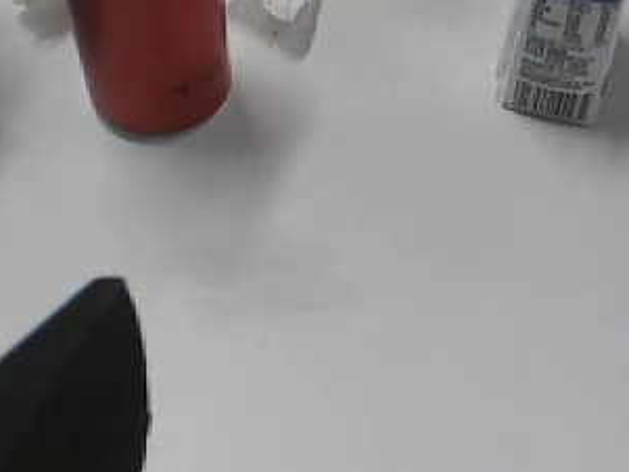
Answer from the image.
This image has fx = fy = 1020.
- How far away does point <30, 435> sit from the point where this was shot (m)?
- 0.091 m
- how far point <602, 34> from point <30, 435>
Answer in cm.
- 31.6 cm
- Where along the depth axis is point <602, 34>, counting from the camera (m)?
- 0.365 m
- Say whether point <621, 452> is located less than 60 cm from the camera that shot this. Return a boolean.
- True
